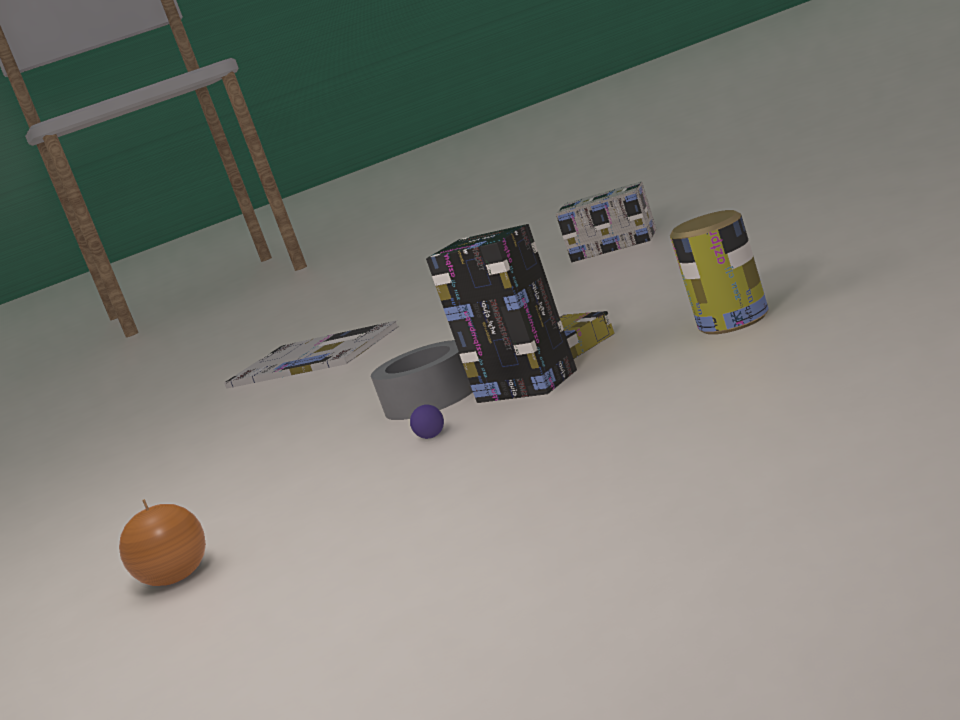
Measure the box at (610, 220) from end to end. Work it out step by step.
Real span ≈ 13.2 cm
Edges: (562, 235), (650, 209)
Span in the image = √((650 - 562)² + (235 - 209)²) = 92 px
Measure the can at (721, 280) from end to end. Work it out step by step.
Real span ≈ 12.0 cm
Edges: (702, 215), (736, 329)
Span in the image = √((736 - 702)² + (329 - 215)²) = 119 px
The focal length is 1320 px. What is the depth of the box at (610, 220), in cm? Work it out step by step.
Depth = focal length · real span / span in the image = 1320 · 13.2 / 92 = 189.4 cm
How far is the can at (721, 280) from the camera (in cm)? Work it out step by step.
Depth = focal length · real span / span in the image = 1320 · 12.0 / 119 = 133.1 cm
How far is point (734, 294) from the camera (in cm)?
130.9
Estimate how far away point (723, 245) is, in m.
1.297
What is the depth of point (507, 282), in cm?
130.2
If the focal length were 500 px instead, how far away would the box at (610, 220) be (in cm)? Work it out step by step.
Depth = focal length · real span / span in the image = 500 · 13.2 / 92 = 71.7 cm
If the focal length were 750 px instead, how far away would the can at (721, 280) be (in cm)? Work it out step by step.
Depth = focal length · real span / span in the image = 750 · 12.0 / 119 = 75.6 cm
